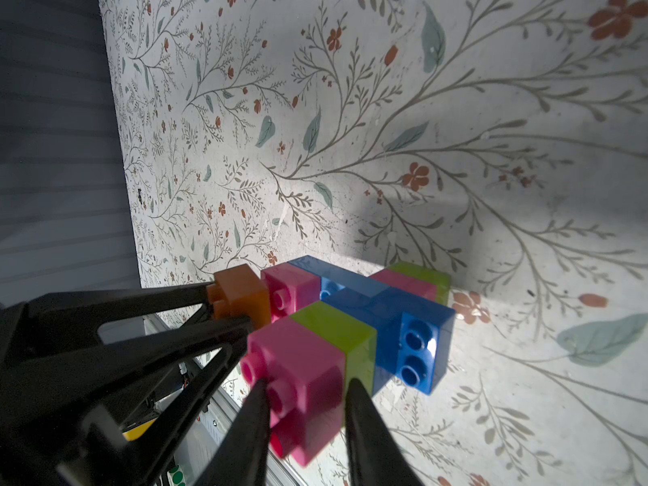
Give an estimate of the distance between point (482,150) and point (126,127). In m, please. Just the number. 0.657
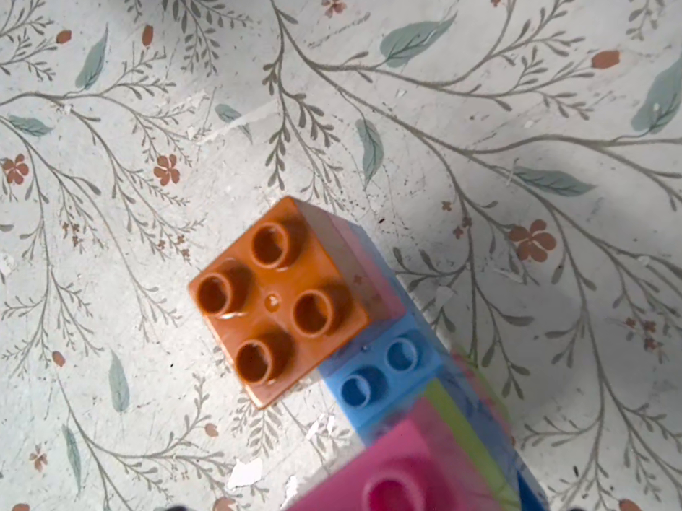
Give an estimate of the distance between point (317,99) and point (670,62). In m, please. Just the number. 0.136
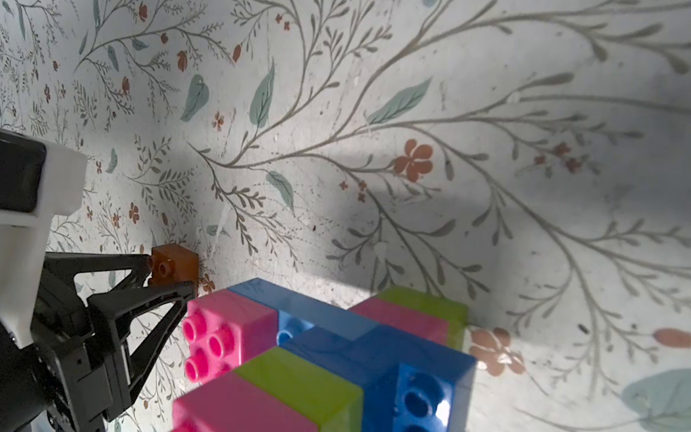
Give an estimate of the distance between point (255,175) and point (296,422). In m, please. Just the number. 0.158
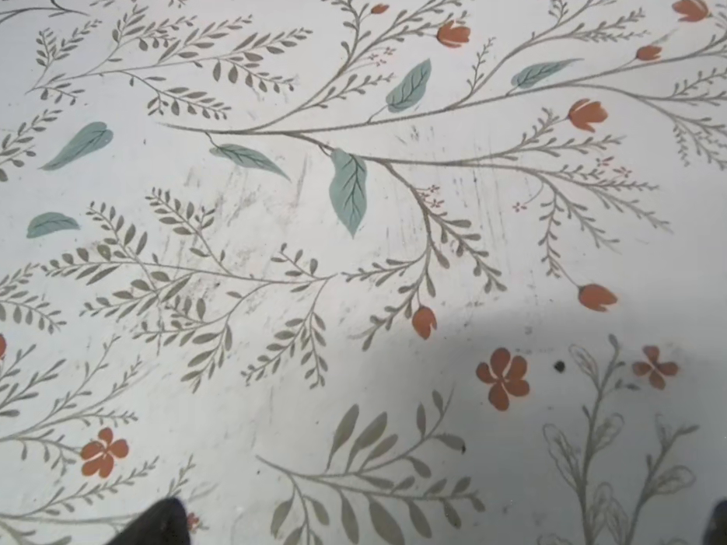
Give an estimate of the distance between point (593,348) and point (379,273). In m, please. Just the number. 0.077
